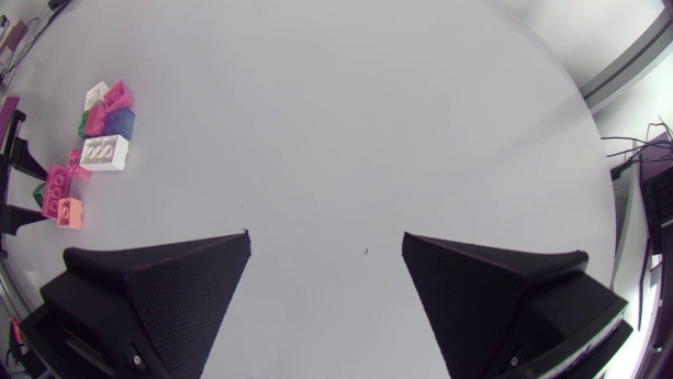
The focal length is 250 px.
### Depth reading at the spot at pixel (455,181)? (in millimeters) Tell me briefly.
Roughly 225 millimeters from the viewpoint.

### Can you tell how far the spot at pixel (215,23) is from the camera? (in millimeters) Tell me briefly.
Looks like 242 millimeters.

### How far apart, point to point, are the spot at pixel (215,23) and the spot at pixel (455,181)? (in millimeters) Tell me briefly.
340 millimeters

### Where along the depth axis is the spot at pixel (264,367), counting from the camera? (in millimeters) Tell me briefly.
The spot at pixel (264,367) sits about 166 millimeters away.

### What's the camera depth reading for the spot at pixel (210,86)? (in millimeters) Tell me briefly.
It's roughly 219 millimeters from the lens.

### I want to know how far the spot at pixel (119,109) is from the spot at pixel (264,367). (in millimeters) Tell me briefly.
Just about 291 millimeters.

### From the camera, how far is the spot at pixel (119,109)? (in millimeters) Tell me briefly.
Approximately 181 millimeters.

